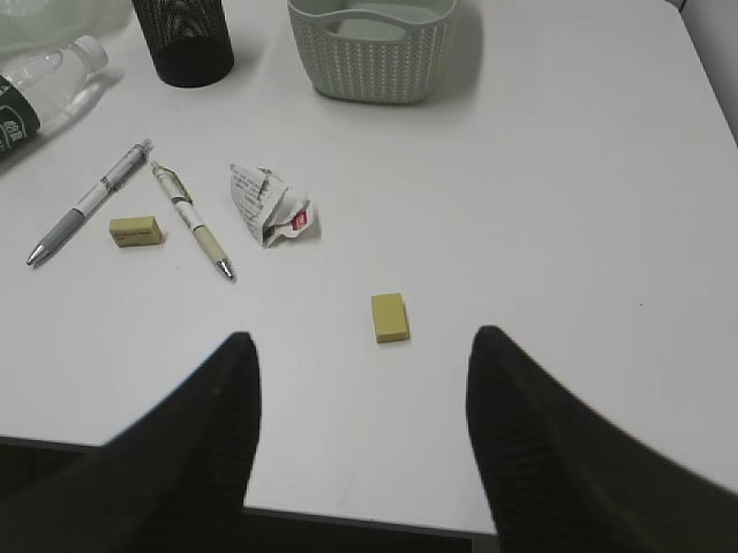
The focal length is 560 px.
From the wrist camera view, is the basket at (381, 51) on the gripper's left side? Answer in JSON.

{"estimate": false}

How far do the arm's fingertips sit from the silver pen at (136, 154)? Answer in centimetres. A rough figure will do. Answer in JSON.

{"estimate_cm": 43}

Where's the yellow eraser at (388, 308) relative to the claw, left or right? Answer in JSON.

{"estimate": "right"}

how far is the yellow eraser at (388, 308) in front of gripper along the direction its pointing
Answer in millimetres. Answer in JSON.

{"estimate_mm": 233}

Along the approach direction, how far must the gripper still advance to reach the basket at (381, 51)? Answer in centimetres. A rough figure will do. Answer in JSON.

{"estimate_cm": 41}

